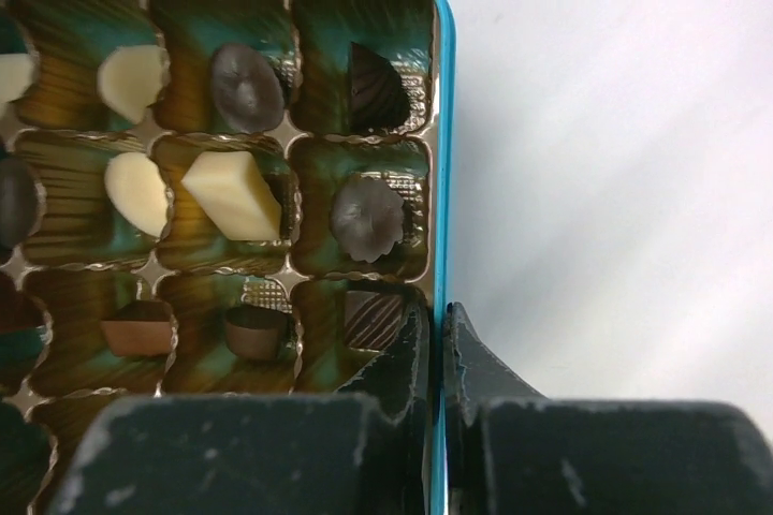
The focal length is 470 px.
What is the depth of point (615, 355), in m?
0.265
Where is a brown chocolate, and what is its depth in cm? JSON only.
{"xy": [136, 329], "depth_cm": 17.6}
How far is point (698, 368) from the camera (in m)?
0.279
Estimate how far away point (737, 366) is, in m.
0.286
